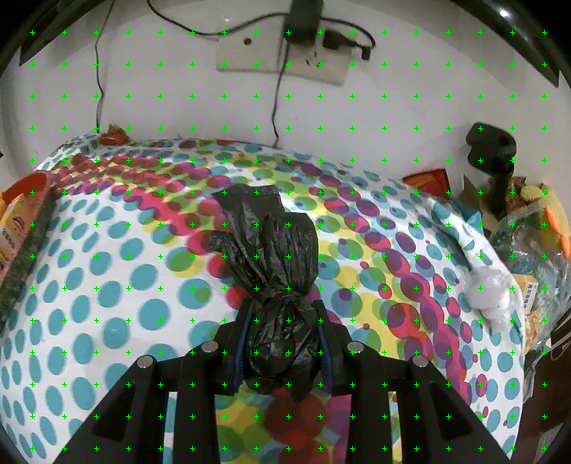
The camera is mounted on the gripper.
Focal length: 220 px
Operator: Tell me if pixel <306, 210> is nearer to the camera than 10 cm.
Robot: no
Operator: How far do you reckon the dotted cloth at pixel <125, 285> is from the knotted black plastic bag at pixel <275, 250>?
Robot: 12.2 cm
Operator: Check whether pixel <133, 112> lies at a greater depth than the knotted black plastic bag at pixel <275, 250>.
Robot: yes
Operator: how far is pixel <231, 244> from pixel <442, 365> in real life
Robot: 18.3 cm
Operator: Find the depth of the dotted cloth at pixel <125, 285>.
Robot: 13.2 cm
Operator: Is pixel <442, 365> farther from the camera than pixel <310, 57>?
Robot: no
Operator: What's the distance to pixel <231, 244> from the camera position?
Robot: 12.1 cm
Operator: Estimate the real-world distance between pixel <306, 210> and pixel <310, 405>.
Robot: 17.2 cm
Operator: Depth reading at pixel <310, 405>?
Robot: 10.0 cm
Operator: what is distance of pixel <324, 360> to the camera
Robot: 7.7 cm
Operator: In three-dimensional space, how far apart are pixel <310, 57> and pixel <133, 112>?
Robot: 31.2 cm
